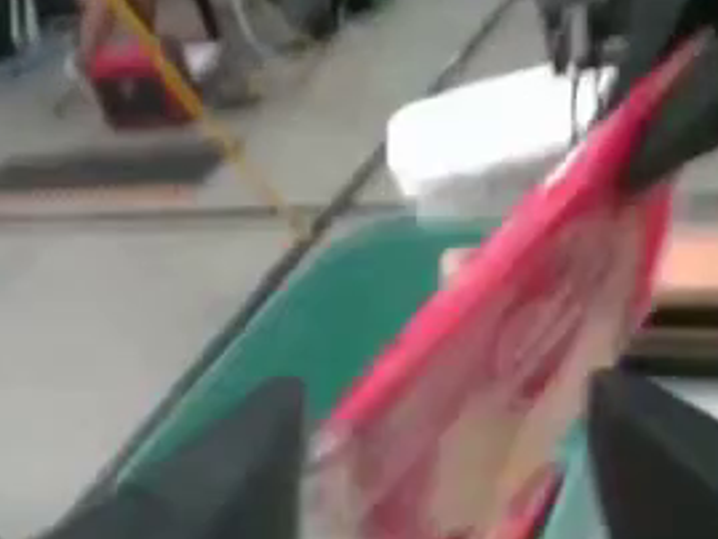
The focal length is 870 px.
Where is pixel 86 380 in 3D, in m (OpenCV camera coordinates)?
(-0.741, 0.302, 2.375)

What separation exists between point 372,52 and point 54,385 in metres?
2.37

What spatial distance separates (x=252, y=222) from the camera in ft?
9.66

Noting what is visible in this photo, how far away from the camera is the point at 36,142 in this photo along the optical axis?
4396mm

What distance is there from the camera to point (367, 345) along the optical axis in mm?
538

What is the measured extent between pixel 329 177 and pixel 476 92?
1.42 metres

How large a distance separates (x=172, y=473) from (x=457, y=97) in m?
1.64

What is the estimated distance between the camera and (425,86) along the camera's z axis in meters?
3.55

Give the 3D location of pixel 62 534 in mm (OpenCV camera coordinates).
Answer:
(-22, 20, 66)

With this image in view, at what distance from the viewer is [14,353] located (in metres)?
2.62

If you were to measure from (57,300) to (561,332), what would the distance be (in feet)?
9.26

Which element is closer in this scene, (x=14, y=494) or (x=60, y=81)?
(x=14, y=494)

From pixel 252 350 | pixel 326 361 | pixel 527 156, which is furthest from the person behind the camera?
pixel 527 156

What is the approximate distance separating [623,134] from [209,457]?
0.548 ft

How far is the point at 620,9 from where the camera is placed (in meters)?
0.26

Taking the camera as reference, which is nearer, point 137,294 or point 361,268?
point 361,268

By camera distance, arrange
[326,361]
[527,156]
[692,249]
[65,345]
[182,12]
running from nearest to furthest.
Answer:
[326,361] → [692,249] → [527,156] → [65,345] → [182,12]

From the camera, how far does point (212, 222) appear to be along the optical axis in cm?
302.9

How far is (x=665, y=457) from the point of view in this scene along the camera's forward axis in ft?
0.28

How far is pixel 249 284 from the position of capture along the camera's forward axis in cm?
258.6

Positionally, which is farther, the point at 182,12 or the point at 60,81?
the point at 60,81

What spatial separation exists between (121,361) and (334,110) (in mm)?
1590

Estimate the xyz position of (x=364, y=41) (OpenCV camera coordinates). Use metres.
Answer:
(0.028, -1.129, 4.280)
